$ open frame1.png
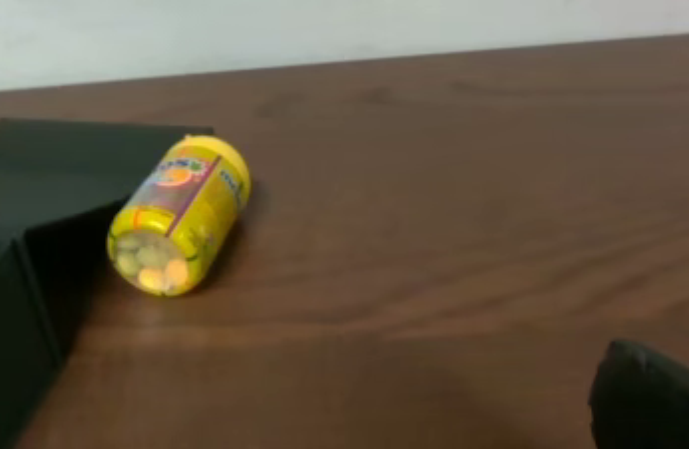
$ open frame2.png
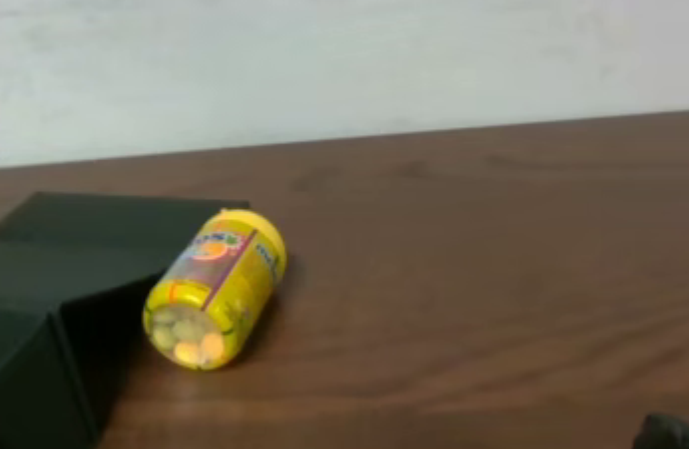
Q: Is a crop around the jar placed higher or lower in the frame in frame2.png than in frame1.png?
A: Lower.
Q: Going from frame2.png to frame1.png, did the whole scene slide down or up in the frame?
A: Up.
